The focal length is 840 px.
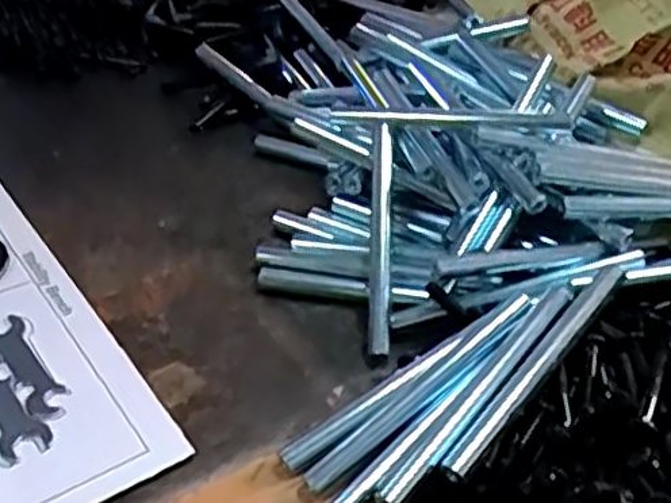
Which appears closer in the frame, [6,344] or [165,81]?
[6,344]

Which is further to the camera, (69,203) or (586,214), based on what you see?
(69,203)

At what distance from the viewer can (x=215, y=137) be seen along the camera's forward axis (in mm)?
777

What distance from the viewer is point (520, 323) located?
0.505m

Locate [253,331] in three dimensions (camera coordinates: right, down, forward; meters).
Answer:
(-0.055, 0.054, 0.569)

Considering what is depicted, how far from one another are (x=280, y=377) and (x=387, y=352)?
73 mm

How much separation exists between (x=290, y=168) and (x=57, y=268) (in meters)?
0.240

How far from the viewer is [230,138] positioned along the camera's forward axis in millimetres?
781

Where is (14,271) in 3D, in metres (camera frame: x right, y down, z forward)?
(-0.226, 0.014, 0.591)

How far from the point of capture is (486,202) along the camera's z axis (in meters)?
0.601

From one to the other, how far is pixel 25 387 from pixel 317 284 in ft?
0.674

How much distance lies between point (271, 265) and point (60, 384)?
16.8 cm

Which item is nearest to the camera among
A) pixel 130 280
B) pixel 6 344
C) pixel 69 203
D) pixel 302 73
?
pixel 6 344

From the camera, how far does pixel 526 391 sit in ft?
1.512

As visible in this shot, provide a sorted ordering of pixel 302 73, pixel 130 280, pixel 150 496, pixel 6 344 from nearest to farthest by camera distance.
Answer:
pixel 150 496, pixel 6 344, pixel 130 280, pixel 302 73

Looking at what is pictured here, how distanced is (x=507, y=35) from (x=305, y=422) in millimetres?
422

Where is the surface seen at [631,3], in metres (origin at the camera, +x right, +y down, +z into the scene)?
(0.257, -0.215, 0.733)

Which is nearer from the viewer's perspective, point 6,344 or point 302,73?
point 6,344

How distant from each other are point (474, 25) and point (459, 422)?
1.390ft

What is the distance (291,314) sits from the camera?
59.1cm

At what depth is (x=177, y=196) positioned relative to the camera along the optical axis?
0.686 metres

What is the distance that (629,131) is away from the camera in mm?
693

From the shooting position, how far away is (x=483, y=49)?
2.375 feet
